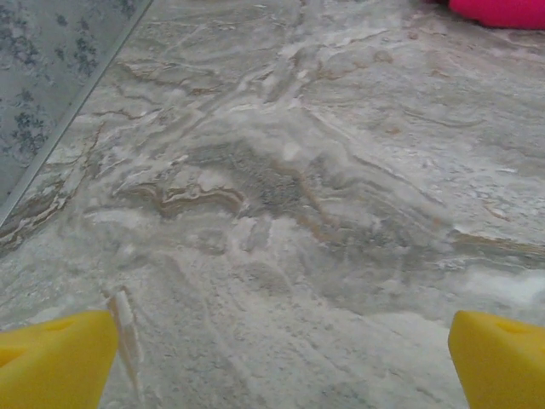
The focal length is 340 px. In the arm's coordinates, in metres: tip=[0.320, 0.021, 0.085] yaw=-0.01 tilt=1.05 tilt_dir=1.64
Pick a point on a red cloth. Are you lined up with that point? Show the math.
Red cloth: at (524, 14)
Going straight down, the gripper lands at: (301, 367)
Offset right in the image ≈ 0.167 m
Offset up in the image ≈ 0.220 m
Image right, in the arm's axes = (cos(yaw), sin(yaw)) = (cos(-0.01), sin(-0.01)) = (1.000, -0.010)
Image up, in the arm's axes = (-sin(yaw), cos(yaw)) = (0.010, 1.000)
Move = offset right * image right + offset up * image up = 0.167 * (1.000, -0.010) + 0.220 * (0.010, 1.000) = (0.169, 0.218) m
New position = tip + move = (0.320, 0.021) + (0.169, 0.218) = (0.489, 0.239) m
Distance to move = sqrt(0.169^2 + 0.218^2) = 0.276 m
Lined up (within 0.02 m)? 0.276 >= 0.02, so no
